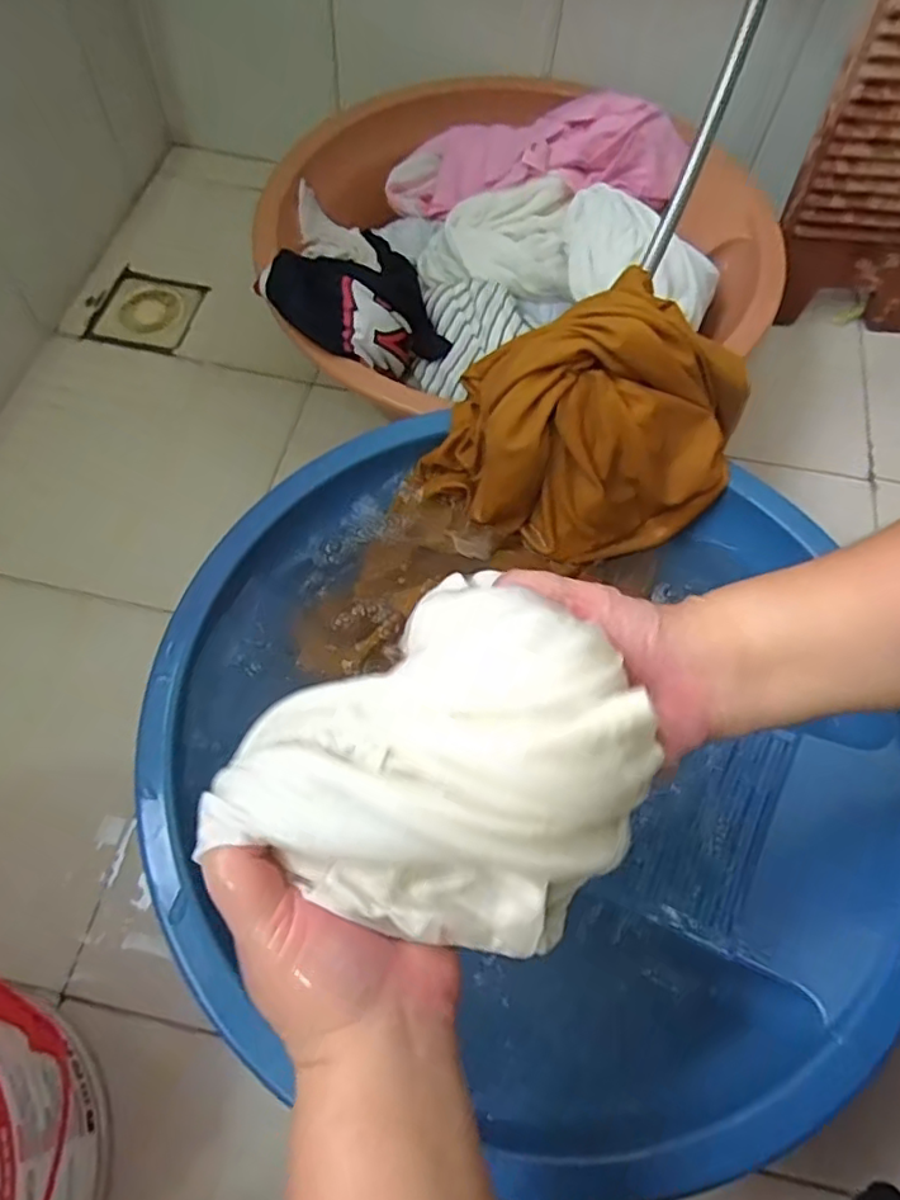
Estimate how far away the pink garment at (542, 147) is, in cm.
72.2
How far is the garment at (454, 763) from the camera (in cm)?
26.0
